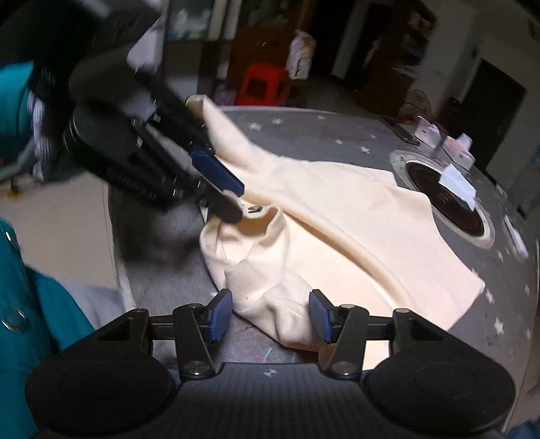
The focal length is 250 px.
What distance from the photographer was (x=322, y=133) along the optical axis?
0.46 meters

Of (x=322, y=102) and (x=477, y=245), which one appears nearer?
(x=477, y=245)

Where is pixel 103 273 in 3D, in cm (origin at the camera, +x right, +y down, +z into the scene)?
(-70.9, 17.0, 89.0)

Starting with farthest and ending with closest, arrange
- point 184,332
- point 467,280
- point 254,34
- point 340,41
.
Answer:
point 340,41
point 254,34
point 467,280
point 184,332

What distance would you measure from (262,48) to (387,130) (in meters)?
1.79

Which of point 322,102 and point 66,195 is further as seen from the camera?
point 322,102

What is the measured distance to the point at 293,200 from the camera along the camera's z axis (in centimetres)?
26.0

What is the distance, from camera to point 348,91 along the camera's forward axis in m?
3.93

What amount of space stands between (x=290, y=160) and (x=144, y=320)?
11.33 inches

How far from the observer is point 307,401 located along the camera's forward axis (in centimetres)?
4.5

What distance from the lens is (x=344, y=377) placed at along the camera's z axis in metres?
0.05

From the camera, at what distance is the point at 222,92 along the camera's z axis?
165.0 centimetres

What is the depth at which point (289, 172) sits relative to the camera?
12.12 inches

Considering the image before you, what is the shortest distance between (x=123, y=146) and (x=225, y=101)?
188.7cm

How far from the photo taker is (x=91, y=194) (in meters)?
1.16

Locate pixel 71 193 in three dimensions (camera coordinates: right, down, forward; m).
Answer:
(-1.163, -0.238, 1.119)

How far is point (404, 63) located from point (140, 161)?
14.284 ft

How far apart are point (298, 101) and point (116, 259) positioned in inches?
100.19

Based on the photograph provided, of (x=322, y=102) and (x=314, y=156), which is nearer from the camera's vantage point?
(x=314, y=156)

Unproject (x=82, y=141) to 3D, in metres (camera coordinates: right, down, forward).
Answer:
(-0.093, -0.046, 0.093)

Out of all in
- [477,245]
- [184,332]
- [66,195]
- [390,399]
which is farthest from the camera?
[66,195]

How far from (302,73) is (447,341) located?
8.039 feet

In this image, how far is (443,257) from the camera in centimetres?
27.8
